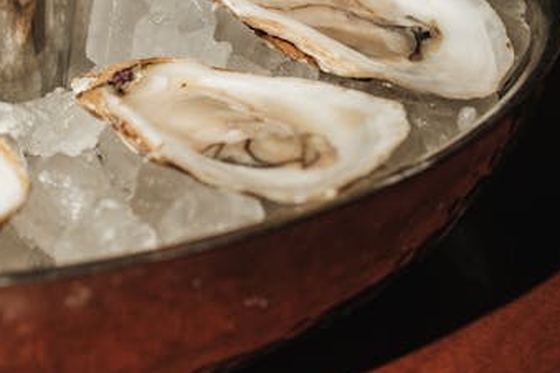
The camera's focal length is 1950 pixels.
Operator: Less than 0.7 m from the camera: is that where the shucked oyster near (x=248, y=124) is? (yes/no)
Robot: Yes.
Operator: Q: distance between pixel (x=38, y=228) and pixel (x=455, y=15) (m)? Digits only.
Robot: 0.14
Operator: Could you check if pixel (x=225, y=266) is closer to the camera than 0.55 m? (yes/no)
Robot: Yes.
